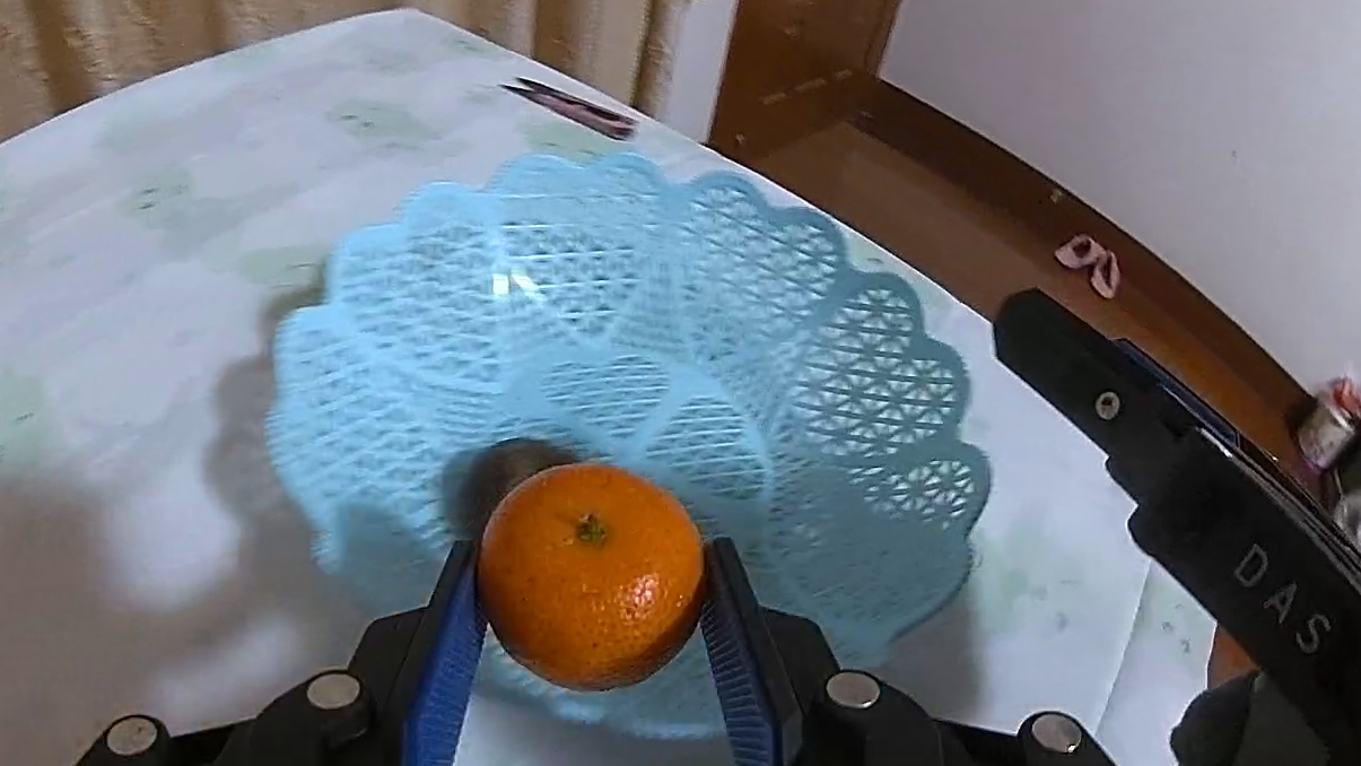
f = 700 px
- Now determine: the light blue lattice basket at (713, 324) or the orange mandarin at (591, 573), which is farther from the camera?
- the light blue lattice basket
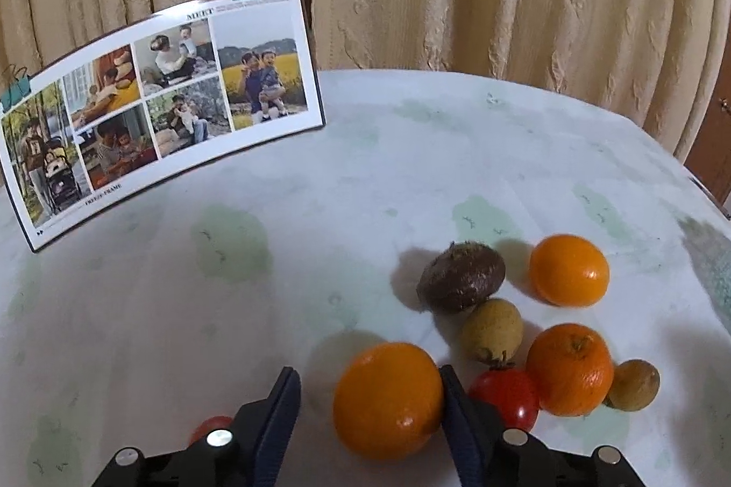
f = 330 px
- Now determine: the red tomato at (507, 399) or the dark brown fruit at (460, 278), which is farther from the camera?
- the dark brown fruit
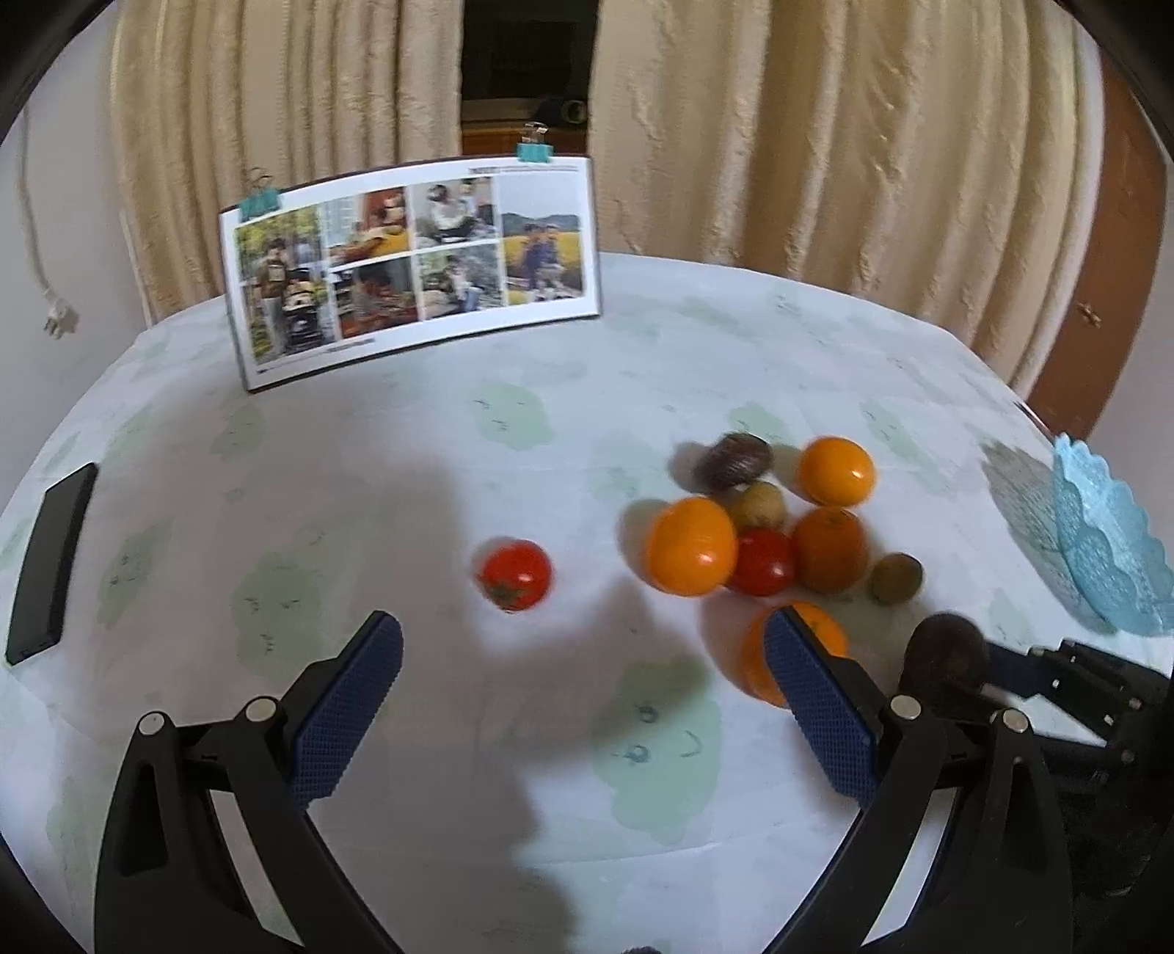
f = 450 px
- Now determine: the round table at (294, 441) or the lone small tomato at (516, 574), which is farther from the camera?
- the round table
